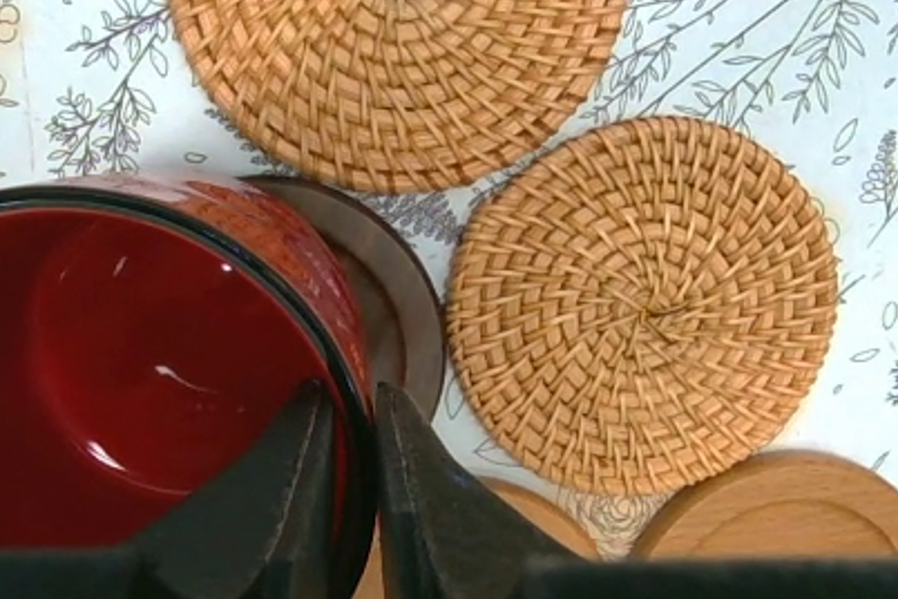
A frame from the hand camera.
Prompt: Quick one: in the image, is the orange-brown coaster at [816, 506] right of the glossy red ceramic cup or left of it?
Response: Right

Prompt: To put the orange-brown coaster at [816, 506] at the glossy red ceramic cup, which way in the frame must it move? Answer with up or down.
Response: Up

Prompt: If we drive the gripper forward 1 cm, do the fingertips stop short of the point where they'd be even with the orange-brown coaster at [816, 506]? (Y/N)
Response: Y

